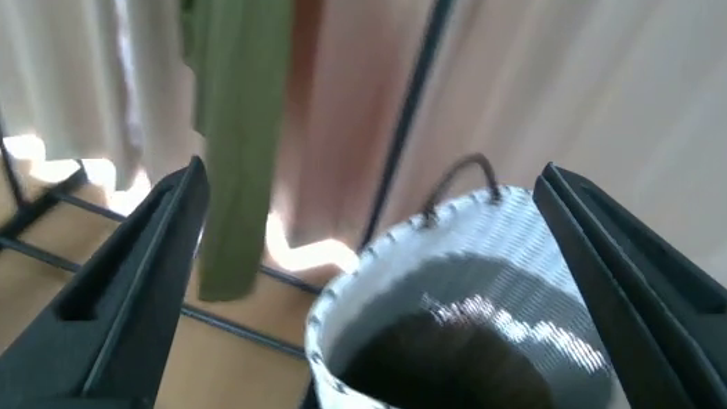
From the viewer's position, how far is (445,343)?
0.864 metres

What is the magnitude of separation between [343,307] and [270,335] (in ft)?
1.468

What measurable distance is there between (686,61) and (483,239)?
384 mm

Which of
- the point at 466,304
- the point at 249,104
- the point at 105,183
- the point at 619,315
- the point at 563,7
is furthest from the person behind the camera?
the point at 105,183

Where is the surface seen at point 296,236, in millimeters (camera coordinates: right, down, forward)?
(-157, 75, 1026)

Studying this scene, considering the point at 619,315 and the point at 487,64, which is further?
the point at 487,64

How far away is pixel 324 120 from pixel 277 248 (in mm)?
376

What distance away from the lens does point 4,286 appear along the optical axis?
841 millimetres

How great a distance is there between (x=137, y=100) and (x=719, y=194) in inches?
42.96

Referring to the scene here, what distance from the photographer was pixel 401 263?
0.613 meters

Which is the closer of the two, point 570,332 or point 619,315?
point 619,315

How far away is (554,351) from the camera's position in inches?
30.83

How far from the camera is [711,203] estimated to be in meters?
0.781

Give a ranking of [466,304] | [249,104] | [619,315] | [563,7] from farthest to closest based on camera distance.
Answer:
1. [466,304]
2. [563,7]
3. [249,104]
4. [619,315]

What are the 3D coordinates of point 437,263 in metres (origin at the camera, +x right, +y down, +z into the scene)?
(0.117, 0.094, 0.723)

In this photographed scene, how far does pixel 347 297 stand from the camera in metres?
0.501

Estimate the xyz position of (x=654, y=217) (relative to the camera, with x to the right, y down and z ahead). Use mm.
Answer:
(523, 24, 820)

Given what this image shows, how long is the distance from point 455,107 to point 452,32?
125 mm

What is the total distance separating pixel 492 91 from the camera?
73.0cm

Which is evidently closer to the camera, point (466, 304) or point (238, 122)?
point (238, 122)

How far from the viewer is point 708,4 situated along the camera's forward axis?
598mm

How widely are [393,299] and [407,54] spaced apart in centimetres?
39.7

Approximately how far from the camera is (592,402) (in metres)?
0.650
